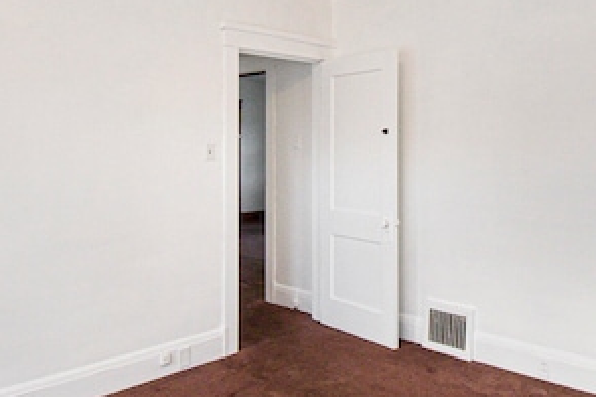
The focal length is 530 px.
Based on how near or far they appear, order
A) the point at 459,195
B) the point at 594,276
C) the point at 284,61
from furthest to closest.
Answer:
the point at 284,61 > the point at 459,195 > the point at 594,276

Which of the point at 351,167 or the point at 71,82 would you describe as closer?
the point at 71,82

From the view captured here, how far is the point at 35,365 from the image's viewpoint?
325 cm

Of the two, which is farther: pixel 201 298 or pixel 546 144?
pixel 201 298

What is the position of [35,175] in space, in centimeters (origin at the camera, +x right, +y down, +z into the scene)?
(-134, -15, 318)

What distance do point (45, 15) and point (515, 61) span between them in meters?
2.72

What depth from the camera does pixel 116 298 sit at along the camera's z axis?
3.48 metres

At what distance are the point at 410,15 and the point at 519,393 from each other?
266 cm

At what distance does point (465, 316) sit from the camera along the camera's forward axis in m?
3.59

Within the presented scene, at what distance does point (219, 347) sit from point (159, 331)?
17.6 inches

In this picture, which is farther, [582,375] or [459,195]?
[459,195]

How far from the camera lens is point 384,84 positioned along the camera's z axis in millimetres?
3791

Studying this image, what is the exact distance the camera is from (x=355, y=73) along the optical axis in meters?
4.02

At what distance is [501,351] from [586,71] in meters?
1.85

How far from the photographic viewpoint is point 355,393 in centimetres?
320

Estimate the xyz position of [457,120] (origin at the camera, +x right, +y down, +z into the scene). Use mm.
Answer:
(1123, -546, 3540)

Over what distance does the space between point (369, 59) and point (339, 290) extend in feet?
5.96

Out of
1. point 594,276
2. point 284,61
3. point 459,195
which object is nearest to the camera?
point 594,276

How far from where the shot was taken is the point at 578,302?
296cm

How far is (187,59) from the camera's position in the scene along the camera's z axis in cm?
361

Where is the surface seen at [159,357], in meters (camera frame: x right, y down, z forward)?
(-0.80, 0.96, 3.65)

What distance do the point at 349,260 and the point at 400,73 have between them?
1488 mm

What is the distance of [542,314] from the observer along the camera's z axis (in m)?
3.15
